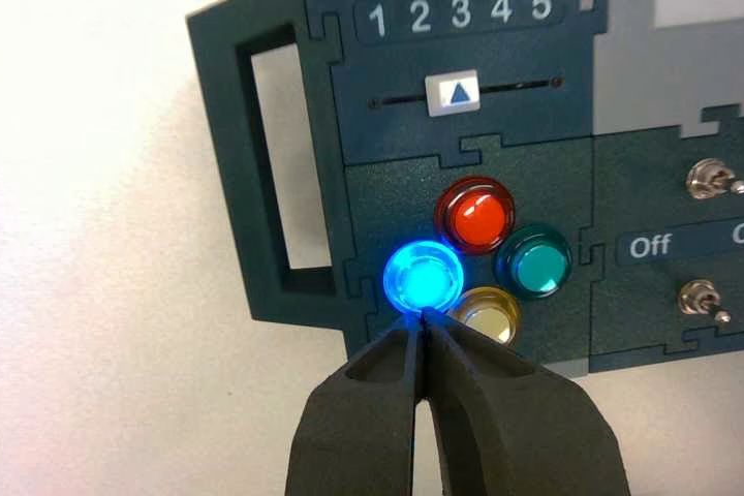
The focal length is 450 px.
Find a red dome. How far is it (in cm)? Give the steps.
Position in the image: (475, 216)
Edge pixels: (451, 242), (501, 184)
Size in pixels = √((501 − 451)² + (242 − 184)²) = 77 px
True size ≈ 3.0 cm
Distance from the camera = focal length × true size / size in pixels = 450 × 3.0 / 77 = 17.5 cm
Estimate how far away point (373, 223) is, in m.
0.18
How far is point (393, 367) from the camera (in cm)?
9.5
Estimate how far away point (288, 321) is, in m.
0.19
